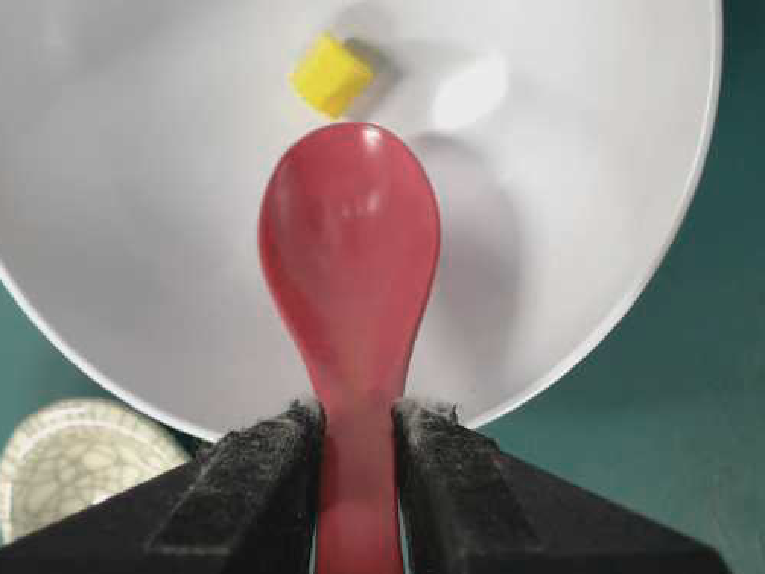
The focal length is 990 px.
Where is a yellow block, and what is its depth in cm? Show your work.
Pixel: (329, 76)
Endpoints: (308, 103), (351, 52)
Span in pixels = √((351 - 308)² + (103 - 52)²) = 67 px
Actual span ≈ 1.4 cm
Distance from the camera = focal length × actual span / span in pixels = 990 × 1.4 / 67 = 20.7 cm
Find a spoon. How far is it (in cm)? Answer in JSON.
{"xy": [350, 216], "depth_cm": 17.8}
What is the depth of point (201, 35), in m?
0.227
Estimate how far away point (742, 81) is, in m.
0.222
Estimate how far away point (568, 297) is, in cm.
18.9
